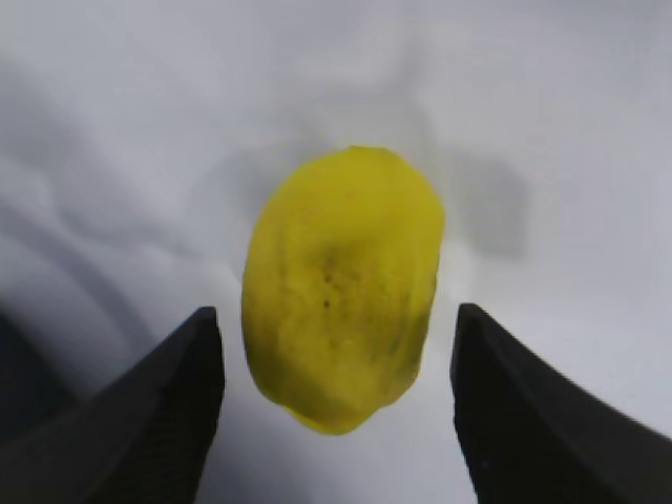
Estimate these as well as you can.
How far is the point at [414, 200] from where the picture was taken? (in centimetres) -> 10.4 cm
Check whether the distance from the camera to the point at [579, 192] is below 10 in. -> Yes
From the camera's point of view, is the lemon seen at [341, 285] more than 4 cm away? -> Yes
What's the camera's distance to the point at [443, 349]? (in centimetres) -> 14.4 cm
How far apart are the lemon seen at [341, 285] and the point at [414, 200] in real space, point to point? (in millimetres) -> 23 mm
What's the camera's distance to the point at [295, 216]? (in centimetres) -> 10.3 cm
